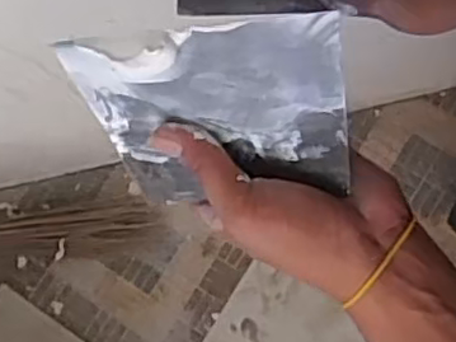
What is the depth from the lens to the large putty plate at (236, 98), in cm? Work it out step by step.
Edge pixels: (54, 53), (340, 32)
Actual size parallel to the image plane ~ 13.8 cm
Size in the image = sqrt((340 - 54)**2 + (53 - 32)**2) = 287 px
Focal length ~ 780 px
Depth = focal length * actual size / size in the image = 780 * 13.8 / 287 = 37.5 cm
